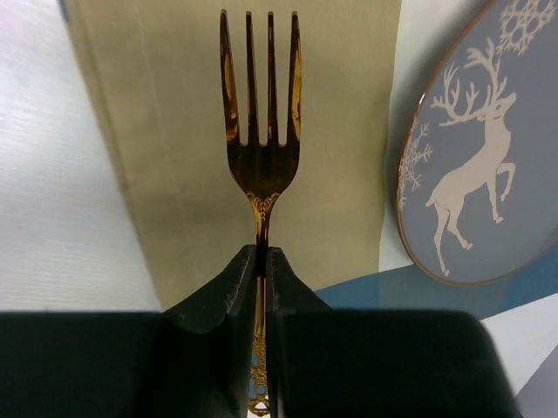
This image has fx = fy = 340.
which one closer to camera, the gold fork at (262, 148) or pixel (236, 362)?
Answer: pixel (236, 362)
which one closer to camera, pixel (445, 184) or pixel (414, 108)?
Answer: pixel (414, 108)
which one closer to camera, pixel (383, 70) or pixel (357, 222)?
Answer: pixel (383, 70)
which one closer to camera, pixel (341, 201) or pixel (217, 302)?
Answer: pixel (217, 302)
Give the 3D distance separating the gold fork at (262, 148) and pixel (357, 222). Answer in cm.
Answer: 11.3
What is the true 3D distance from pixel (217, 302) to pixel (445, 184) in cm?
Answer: 18.9
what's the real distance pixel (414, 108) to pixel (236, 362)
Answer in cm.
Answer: 17.0
